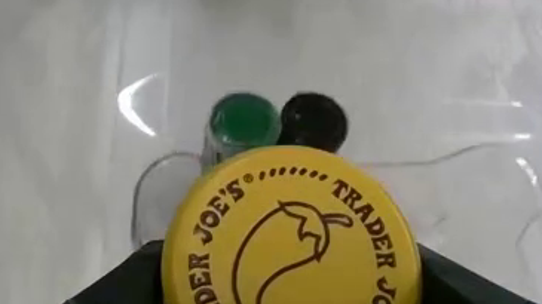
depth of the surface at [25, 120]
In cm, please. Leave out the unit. 39.2
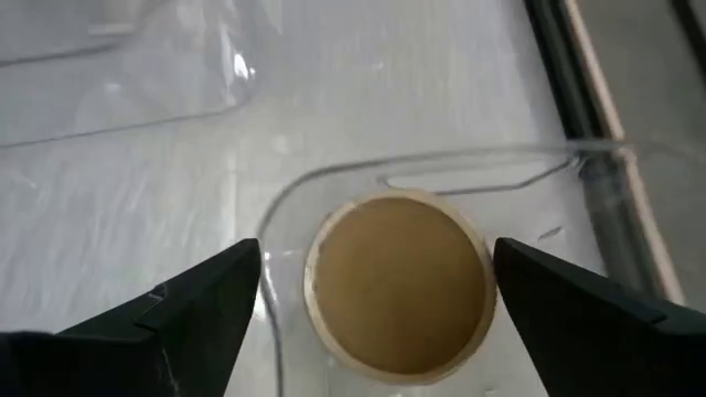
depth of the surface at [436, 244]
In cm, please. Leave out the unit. 11.7
